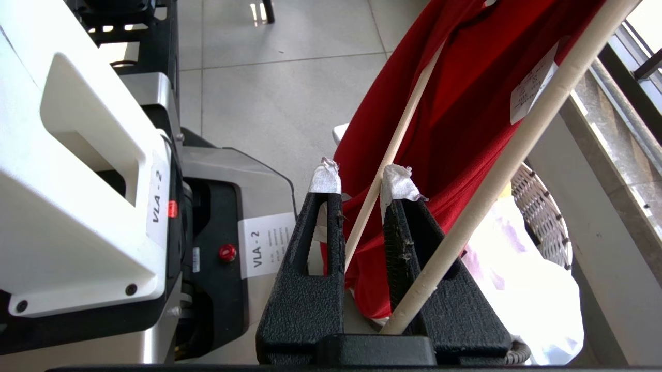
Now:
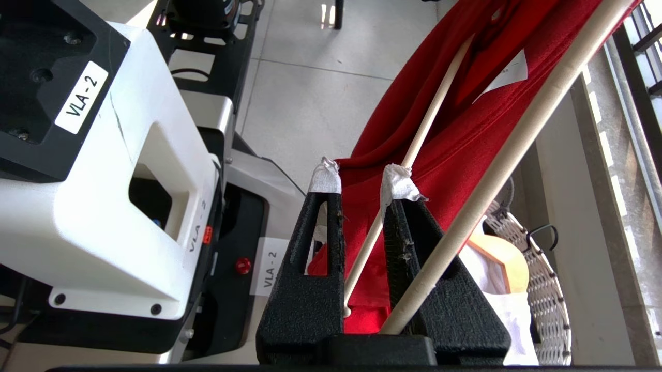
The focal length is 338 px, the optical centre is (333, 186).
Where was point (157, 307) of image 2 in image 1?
[132, 287]
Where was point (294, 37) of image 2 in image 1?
[230, 41]
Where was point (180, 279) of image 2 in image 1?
[151, 251]
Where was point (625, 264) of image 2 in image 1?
[598, 154]
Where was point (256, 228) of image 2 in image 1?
[232, 214]
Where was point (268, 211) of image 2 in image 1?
[241, 194]
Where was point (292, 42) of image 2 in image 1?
[230, 45]
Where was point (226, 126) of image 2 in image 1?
[166, 102]
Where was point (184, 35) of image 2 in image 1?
[103, 28]
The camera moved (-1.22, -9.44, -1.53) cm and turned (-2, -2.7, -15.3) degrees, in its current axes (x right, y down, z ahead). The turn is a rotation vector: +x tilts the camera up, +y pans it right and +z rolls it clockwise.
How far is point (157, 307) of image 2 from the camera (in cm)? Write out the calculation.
Same point in image 1: (132, 287)
Lens distortion: small
With the camera's turn undone = (132, 287) rotated by (2, 2.7, 15.3) degrees = (137, 219)
Disparity in y = 219 - 307 = -88 px
Pixels from centre = 219 - 186 = 33 px
Depth = (focal length * move down - pixels from centre * move ahead) / disparity = (338 * (-9.44) - 33 * (-1.53)) / (-88) = (-3190.72 - (-50.49)) / (-88) = -3140.23 / (-88) = 35.7 cm
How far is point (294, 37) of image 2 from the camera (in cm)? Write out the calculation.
Same point in image 1: (230, 41)
Lens distortion: small
With the camera's turn undone = (230, 41) rotated by (2, 2.7, 15.3) degrees = (289, 8)
Disparity in y = 8 - 37 = -29 px
Pixels from centre = 8 - 186 = -178 px
Depth = (focal length * move down - pixels from centre * move ahead) / disparity = (338 * (-9.44) - (-178) * (-1.53)) / (-29) = (-3190.72 - 272.34) / (-29) = -3463.06 / (-29) = 119.4 cm
